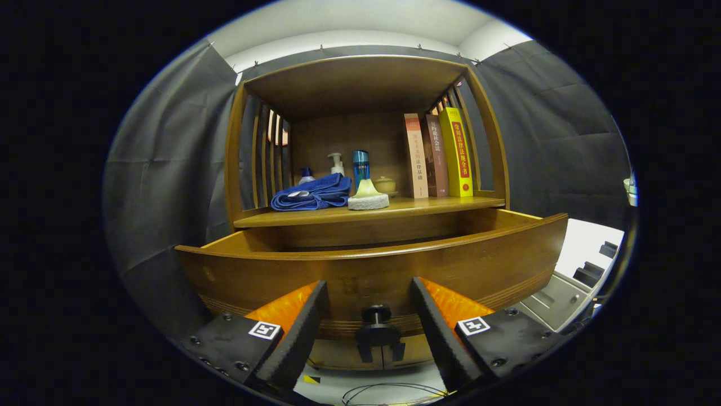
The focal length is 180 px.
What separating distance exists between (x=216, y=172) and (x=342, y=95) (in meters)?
0.88

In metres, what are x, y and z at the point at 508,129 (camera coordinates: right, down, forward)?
(0.984, -0.642, 0.858)

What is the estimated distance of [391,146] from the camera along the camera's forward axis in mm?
635

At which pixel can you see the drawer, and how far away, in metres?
[372, 265], 0.149 metres

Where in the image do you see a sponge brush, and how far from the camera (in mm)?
(368, 197), 327 mm

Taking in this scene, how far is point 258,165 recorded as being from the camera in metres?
0.42

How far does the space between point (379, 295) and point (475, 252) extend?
0.332 ft

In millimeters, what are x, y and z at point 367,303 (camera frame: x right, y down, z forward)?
(2, 100, 152)

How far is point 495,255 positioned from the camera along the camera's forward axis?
0.491ft

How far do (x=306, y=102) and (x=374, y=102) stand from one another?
0.757 ft

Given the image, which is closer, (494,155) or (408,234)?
(494,155)

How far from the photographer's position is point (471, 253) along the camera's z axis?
149 millimetres

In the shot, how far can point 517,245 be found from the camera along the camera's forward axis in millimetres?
149

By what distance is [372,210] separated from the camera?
314 mm

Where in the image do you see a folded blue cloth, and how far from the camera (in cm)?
(312, 195), 39.8 cm

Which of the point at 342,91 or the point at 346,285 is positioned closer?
the point at 346,285

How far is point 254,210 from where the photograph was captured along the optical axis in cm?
38.9

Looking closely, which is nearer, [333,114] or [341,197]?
[341,197]

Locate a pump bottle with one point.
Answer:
[336,164]

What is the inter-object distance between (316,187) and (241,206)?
0.613 feet

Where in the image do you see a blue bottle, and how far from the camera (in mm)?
[360, 165], 583 mm

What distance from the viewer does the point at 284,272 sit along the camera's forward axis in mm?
150

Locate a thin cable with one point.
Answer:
[388,388]
